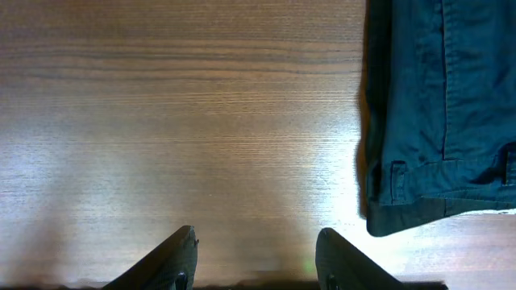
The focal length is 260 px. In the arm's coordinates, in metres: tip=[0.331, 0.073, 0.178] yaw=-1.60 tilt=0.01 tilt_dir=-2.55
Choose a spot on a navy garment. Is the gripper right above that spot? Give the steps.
Navy garment: at (436, 105)
Going straight down, the gripper lands at: (255, 100)
Gap right in the picture ≈ 0.170 m
Gap up in the picture ≈ 0.002 m
Picture right, in the arm's axes = (cos(yaw), sin(yaw)) = (cos(-1.60), sin(-1.60)) = (-0.029, -1.000)
Picture up, in the arm's axes = (-sin(yaw), cos(yaw)) = (1.000, -0.029)
Move = gap right * picture right + gap up * picture up = 0.170 * (-0.029, -1.000) + 0.002 * (1.000, -0.029) = (-0.003, -0.170) m
New position = tip + move = (0.331, 0.073) + (-0.003, -0.170) = (0.328, -0.097) m
Distance to move = sqrt((-0.003)^2 + (-0.170)^2) = 0.170 m
Lined up (within 0.02 m)? 0.170 >= 0.02, so no
